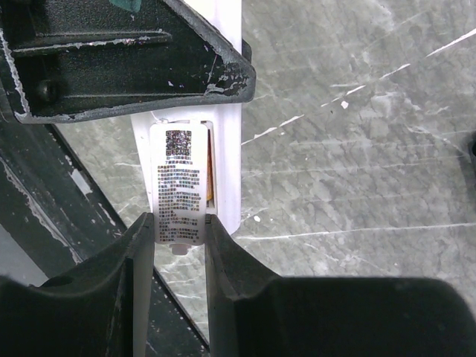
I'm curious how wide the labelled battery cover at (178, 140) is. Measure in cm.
2.4 centimetres.
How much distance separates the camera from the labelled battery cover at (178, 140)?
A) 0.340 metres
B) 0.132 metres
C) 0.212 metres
B
